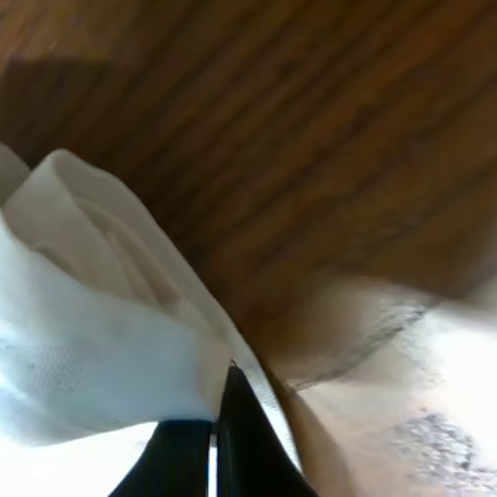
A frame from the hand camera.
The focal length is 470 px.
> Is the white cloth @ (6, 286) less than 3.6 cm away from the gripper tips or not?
No
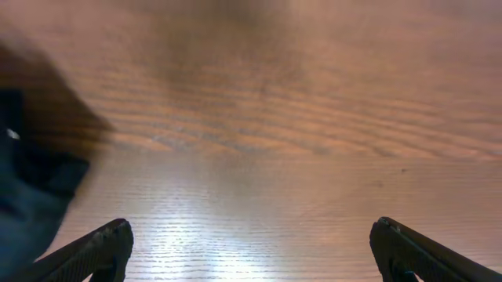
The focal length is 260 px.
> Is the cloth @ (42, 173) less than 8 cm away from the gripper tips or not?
No
